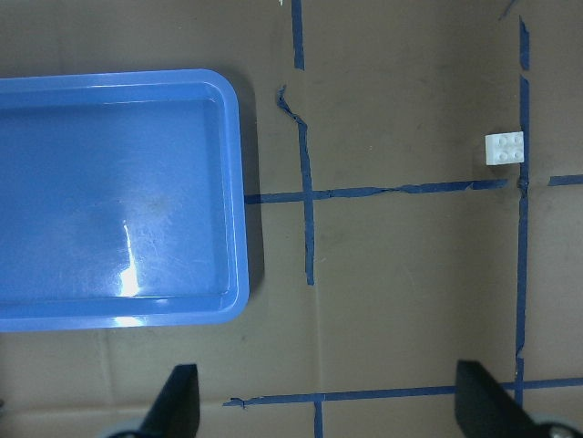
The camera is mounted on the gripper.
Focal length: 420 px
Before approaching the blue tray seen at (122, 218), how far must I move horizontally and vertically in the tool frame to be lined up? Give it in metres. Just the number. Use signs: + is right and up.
-0.203, 0.030

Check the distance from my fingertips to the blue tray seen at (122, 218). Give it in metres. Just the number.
0.375

